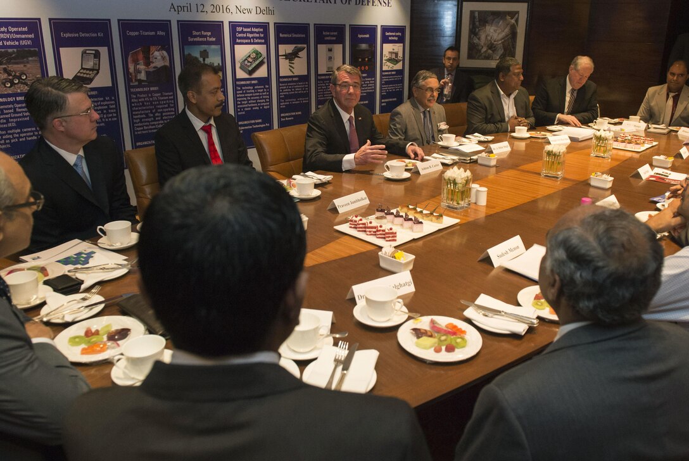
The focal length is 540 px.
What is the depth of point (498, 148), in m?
4.199
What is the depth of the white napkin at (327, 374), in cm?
141.1
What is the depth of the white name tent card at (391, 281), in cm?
187.4
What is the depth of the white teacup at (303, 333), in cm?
148.5
